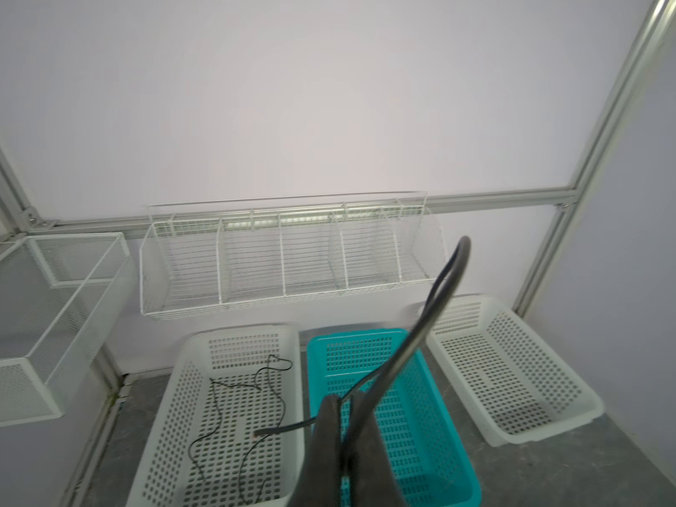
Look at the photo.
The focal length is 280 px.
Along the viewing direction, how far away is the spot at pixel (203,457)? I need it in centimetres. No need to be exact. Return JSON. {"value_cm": 57}
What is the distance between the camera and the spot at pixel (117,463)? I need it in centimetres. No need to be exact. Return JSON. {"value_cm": 56}
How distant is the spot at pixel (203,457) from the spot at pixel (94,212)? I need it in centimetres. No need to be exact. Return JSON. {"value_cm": 48}
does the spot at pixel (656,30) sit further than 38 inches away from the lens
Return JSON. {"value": false}
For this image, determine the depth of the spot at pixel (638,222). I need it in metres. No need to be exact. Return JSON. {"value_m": 0.64}
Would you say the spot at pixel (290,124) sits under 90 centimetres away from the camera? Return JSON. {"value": true}
